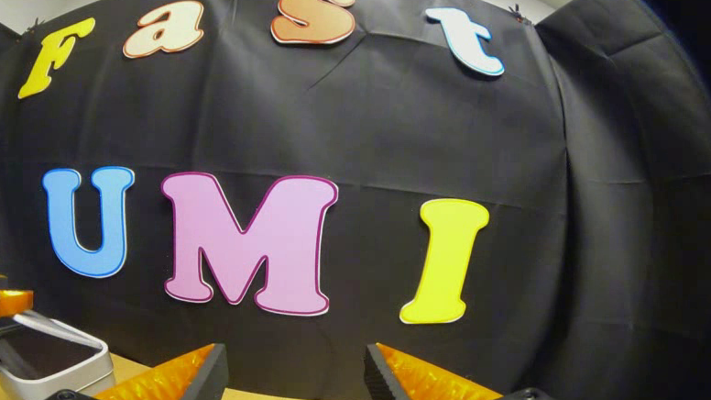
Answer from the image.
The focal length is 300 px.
<question>how about the point at (489, 66), is it farther than 30cm from the camera</question>
<answer>Yes.</answer>
<question>What's the camera depth reading for the point at (423, 130) (cm)?</question>
<answer>About 55.4cm.</answer>
<question>Estimate how far the point at (194, 16) lies from the point at (181, 106) in the physical scene. (Unit: cm)</question>
<answer>About 31.2cm.</answer>
